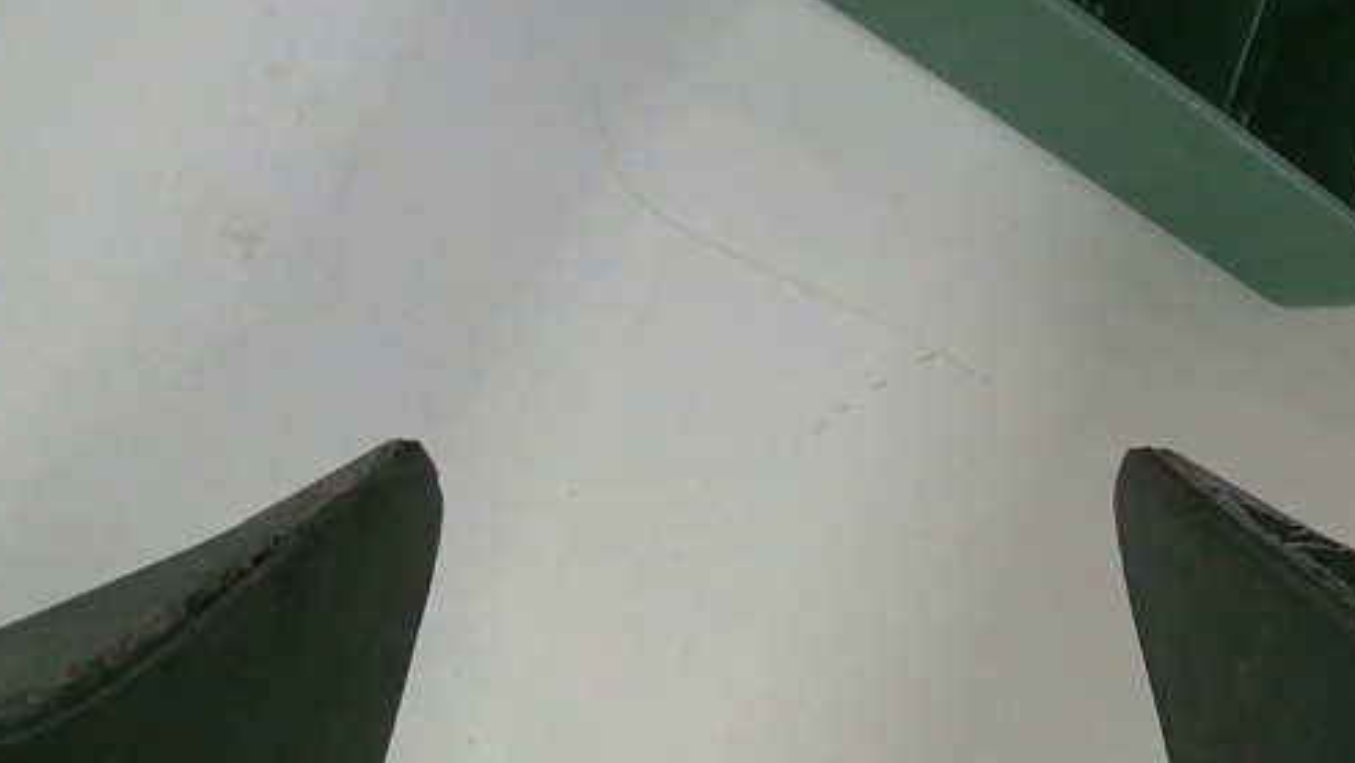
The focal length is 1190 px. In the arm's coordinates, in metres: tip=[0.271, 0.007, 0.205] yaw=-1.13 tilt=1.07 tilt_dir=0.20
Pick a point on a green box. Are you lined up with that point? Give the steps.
Green box: at (984, 23)
Spot straight below the gripper: (487, 480)
Gap right in the picture ≈ 0.132 m
Gap up in the picture ≈ 0.135 m
Picture right, in the arm's axes = (cos(yaw), sin(yaw)) = (cos(-1.13), sin(-1.13)) = (0.427, -0.904)
Picture up, in the arm's axes = (-sin(yaw), cos(yaw)) = (0.904, 0.427)
Move = gap right × picture right + gap up × picture up = 0.132 × (0.427, -0.904) + 0.135 × (0.904, 0.427) = (0.178, -0.062) m
Goal = tip + move = (0.271, 0.007) + (0.178, -0.062) = (0.449, -0.055) m
Distance to move = √(0.178² + (-0.062)²) = 0.188 m
Lined up (within 0.02 m)? 0.188 ≥ 0.02, so no
